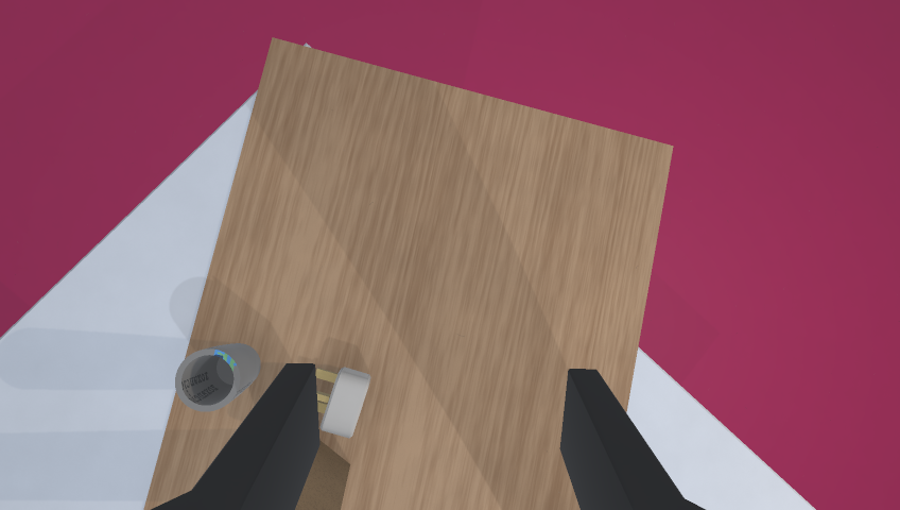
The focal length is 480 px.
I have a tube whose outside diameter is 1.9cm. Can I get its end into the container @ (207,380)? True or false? True
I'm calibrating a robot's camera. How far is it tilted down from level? Approx. 81 deg
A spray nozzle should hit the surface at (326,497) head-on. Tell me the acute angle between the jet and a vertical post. Approx. 90 deg
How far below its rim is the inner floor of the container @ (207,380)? Approx. 5.3cm
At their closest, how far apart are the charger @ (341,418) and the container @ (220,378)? Approx. 3.7cm
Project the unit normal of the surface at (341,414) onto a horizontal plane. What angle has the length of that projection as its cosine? Approx. 90 deg
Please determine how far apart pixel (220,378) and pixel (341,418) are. Approx. 9.3cm
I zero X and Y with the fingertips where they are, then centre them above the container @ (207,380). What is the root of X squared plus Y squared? Approx. 12.1cm
